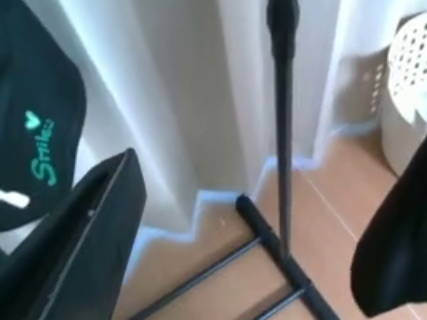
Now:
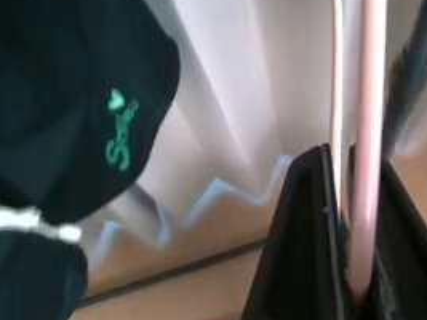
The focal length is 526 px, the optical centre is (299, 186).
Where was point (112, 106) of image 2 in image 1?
[29, 126]
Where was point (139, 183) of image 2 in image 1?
hidden
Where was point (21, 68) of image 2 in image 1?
out of view
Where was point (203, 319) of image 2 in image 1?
out of view
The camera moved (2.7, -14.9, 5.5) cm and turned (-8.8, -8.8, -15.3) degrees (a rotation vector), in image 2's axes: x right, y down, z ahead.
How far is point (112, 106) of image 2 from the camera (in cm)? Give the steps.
Same point in image 1: (29, 126)
Lens distortion: small
Corrected for the turn = (29, 126) rotated by (8.8, 8.8, 15.3) degrees = (150, -9)
Parallax in y = -9 − 106 = -115 px
Pixels from centre = -9 − 186 = -195 px
Depth = (focal length × move down − pixels from centre × move ahead) / parallax = (526 × (-14.9) − (-195) × 5.5) / (-115) = (-7837.4 − (-1072.5)) / (-115) = -6764.9 / (-115) = 58.8 cm
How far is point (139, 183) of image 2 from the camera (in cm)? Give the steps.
Same point in image 1: hidden, so can't triangulate
Depth ≈ 90.3 cm
